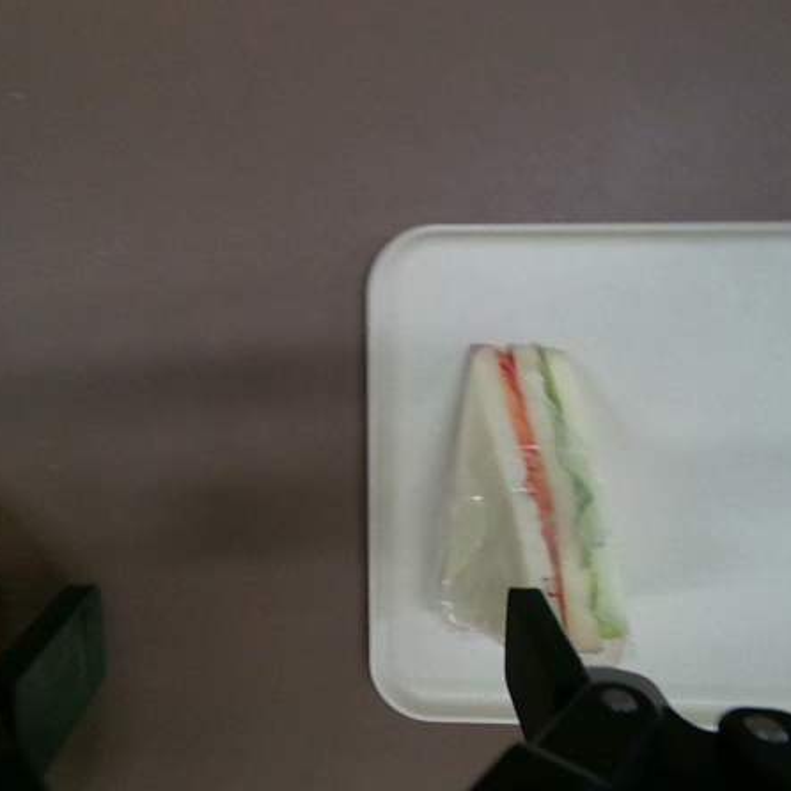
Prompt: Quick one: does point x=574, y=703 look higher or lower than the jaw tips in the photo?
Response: Lower

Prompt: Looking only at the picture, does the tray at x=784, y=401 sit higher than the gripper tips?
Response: Yep

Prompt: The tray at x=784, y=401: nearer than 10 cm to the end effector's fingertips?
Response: Nope

